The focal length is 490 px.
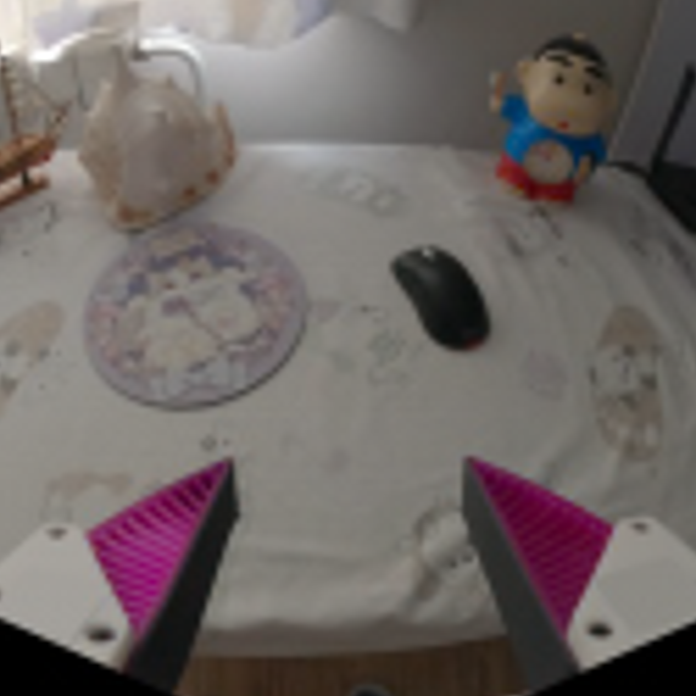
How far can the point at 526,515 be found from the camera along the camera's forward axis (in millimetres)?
119

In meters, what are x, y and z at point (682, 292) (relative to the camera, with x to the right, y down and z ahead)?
(0.435, -0.057, 0.523)

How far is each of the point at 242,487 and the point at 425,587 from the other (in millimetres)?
159

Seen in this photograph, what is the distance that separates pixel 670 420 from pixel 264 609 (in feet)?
1.371

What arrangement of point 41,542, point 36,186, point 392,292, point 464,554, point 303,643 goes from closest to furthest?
point 41,542 < point 303,643 < point 464,554 < point 392,292 < point 36,186

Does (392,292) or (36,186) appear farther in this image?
(36,186)

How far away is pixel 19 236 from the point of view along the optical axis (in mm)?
482

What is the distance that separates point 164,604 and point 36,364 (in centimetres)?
40.5

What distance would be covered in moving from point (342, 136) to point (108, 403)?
700mm

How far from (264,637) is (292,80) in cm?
83.9

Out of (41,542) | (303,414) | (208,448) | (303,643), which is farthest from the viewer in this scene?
(303,414)

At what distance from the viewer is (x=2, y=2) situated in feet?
1.642

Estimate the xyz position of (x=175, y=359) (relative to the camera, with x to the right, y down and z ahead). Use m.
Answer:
(-0.154, 0.013, 0.418)

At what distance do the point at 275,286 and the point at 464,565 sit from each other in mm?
311

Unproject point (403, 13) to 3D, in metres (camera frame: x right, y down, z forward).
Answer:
(0.084, -0.493, 0.600)

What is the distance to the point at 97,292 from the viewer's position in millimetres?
450

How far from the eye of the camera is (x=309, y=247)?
51.6cm

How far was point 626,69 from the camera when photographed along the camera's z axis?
72.2cm

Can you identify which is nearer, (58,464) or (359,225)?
(58,464)

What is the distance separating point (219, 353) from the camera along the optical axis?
16.80 inches

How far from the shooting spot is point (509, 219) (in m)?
0.570

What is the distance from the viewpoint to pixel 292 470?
14.78 inches

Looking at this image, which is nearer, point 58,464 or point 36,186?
point 58,464
